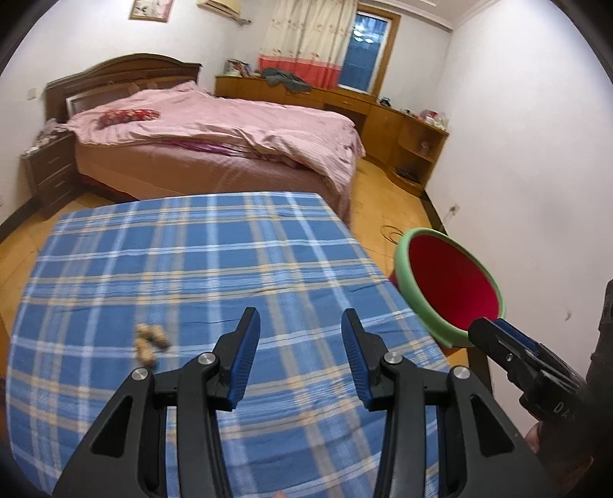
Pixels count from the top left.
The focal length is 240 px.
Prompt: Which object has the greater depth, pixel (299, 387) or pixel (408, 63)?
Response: Pixel (408, 63).

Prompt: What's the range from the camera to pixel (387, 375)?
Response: 0.07 metres.

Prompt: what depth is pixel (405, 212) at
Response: 1.92 metres.

